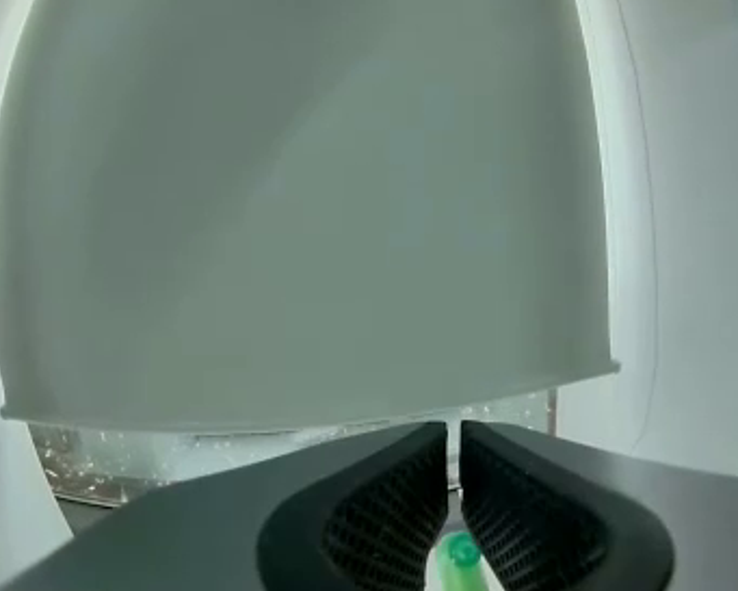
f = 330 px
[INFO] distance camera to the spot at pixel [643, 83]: 240 millimetres
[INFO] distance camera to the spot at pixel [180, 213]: 309 millimetres
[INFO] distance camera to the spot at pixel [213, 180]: 305 millimetres
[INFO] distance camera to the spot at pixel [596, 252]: 319 millimetres
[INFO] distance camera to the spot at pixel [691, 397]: 249 millimetres
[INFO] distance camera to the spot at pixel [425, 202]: 309 millimetres
